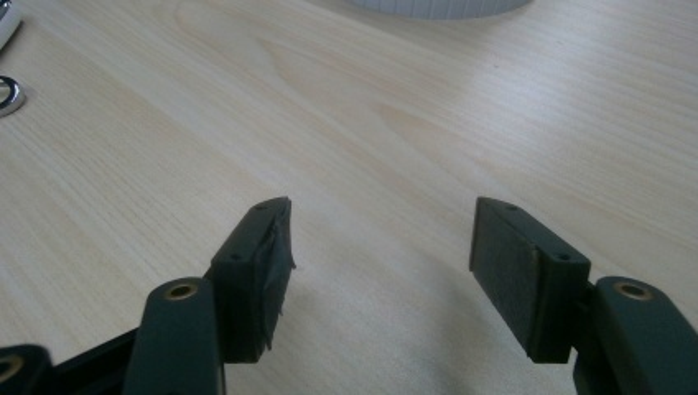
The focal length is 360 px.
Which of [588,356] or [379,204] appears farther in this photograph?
[379,204]

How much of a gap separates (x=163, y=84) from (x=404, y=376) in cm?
16.8

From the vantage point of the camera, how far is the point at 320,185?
0.14 m

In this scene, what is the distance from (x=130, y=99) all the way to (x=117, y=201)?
6.1 centimetres

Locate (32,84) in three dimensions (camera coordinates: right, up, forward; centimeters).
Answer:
(-15.7, 5.6, 17.7)

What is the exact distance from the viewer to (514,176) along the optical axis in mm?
140

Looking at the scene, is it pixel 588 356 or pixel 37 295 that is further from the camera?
pixel 37 295

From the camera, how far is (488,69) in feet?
0.59

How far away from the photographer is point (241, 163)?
0.14 meters

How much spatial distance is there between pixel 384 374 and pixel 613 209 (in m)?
0.10

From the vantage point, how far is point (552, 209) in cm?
13.0

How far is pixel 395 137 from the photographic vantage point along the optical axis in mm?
153

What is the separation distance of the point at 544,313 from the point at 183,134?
0.487ft

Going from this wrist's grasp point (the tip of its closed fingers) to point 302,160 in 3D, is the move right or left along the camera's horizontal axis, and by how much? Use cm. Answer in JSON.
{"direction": "left", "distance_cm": 2.8}

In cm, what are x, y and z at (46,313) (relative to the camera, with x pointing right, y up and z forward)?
(-9.4, -3.6, 11.0)

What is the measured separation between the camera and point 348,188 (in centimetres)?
13.7

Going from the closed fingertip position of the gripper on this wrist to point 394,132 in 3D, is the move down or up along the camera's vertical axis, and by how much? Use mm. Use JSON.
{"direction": "up", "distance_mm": 34}

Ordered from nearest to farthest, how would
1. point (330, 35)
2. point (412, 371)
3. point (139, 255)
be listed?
point (412, 371) < point (139, 255) < point (330, 35)

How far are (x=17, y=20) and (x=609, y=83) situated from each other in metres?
0.32

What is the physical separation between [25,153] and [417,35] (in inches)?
7.67

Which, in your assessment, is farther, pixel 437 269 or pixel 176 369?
pixel 437 269

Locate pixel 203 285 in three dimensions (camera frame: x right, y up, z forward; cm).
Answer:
(-2.5, -1.5, 6.2)

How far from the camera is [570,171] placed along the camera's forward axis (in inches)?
5.54

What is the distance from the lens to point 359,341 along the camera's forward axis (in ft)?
0.34

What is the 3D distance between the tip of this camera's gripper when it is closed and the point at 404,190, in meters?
0.03

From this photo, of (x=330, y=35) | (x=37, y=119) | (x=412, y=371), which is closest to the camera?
(x=412, y=371)

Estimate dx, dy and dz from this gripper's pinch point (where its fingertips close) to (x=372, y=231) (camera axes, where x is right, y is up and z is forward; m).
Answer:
(0.000, -0.005, 0.013)
